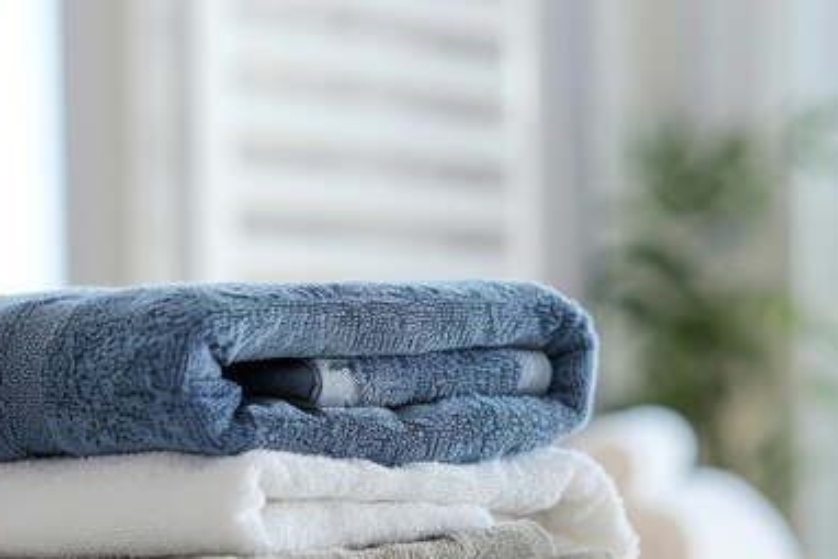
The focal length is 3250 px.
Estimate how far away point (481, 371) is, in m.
2.054
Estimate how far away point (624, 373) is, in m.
4.578
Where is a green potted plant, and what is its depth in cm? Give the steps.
Location: (716, 290)
Edges: (703, 128), (733, 470)
Span in the image = sqrt((733 - 703)^2 + (470 - 128)^2) = 343 px
Real span ≈ 46.5 cm
Depth = focal length * real span / span in the image = 3250 * 46.5 / 343 = 440.6 cm
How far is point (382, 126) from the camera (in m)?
4.059
